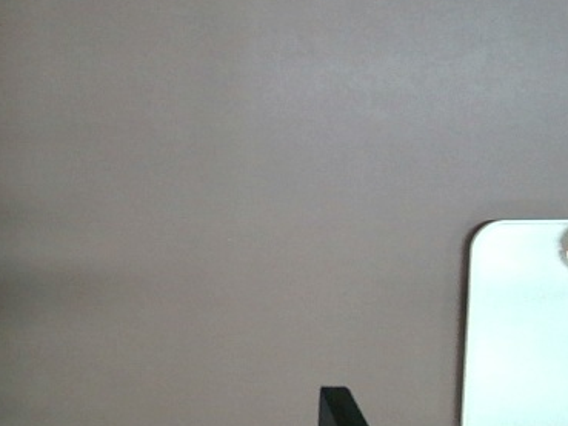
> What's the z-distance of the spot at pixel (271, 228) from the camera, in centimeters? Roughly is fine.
60 centimeters from the camera.
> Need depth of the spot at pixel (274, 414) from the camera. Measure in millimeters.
633 millimeters or so.
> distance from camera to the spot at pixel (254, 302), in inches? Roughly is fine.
It's about 24 inches away.
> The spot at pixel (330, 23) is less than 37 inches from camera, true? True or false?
true
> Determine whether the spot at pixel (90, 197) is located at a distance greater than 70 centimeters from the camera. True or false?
false
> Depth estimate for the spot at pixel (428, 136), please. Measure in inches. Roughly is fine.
Looks like 24 inches.
